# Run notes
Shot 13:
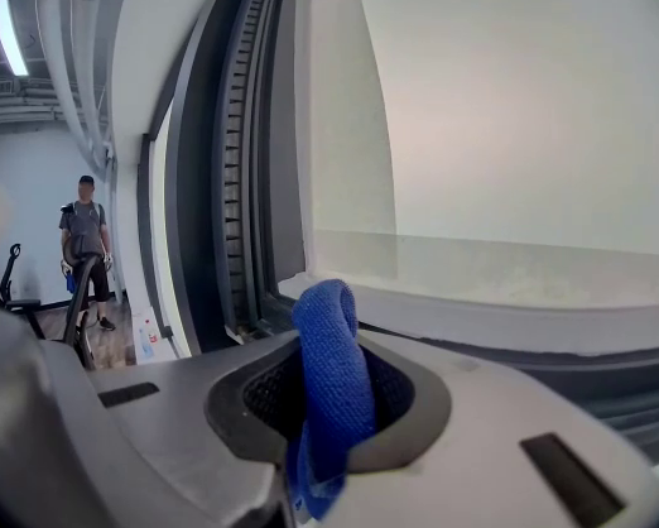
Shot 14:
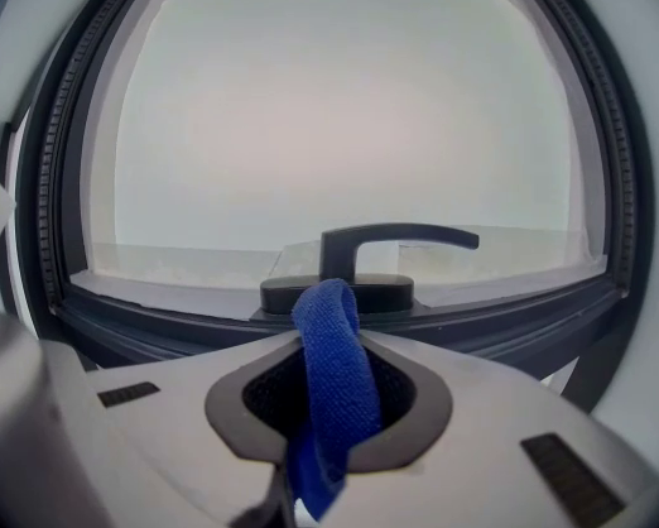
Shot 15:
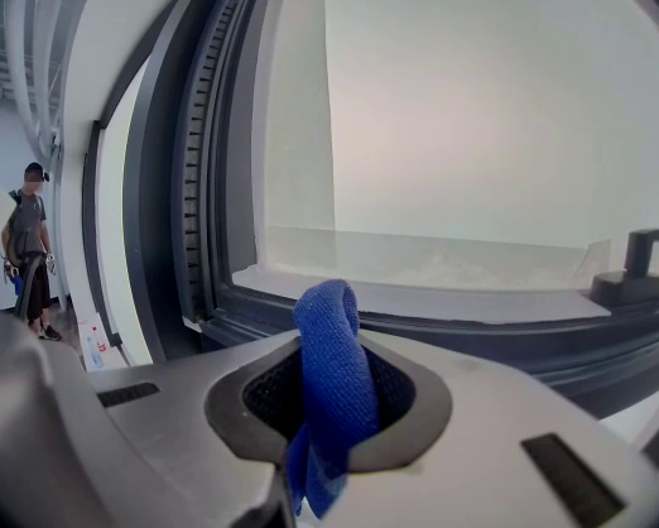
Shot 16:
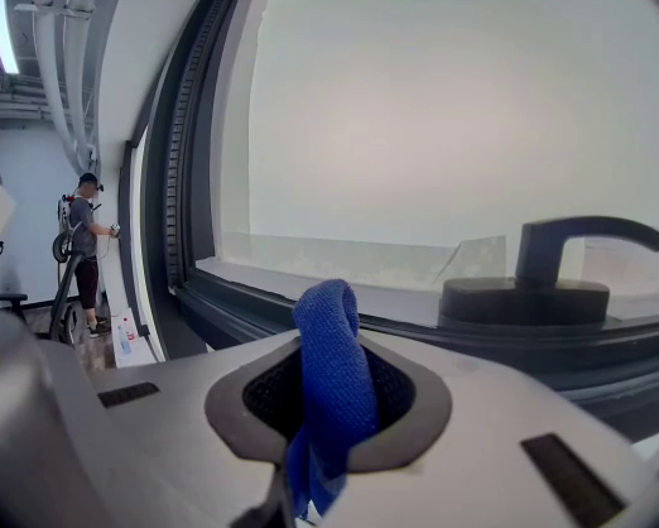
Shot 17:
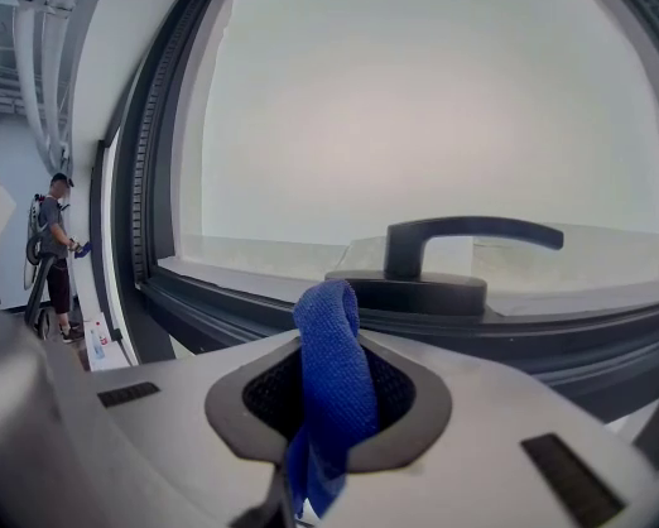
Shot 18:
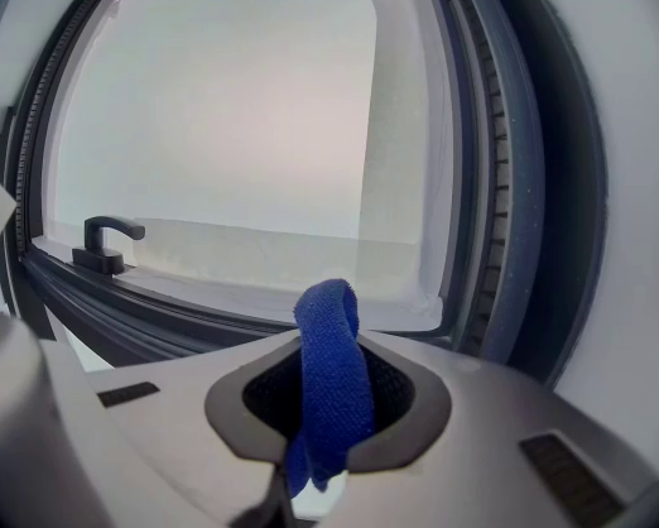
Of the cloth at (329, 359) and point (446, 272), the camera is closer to the cloth at (329, 359).
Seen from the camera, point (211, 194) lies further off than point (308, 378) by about 0.080 meters.
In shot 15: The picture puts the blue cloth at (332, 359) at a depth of 0.078 meters.
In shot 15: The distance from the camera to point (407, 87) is 0.118 meters.
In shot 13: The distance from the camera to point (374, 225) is 0.151 meters.
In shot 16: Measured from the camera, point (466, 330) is 0.095 meters away.
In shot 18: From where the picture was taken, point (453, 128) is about 0.096 meters away.
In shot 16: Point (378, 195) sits 0.153 meters from the camera.
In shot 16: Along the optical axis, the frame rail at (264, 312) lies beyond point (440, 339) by 0.067 meters.
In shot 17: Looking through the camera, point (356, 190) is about 0.161 meters away.
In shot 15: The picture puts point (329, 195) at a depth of 0.169 meters.
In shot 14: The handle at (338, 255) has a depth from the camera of 0.135 meters.
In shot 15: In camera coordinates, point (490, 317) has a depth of 0.100 meters.
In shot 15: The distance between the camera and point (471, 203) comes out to 0.126 meters.
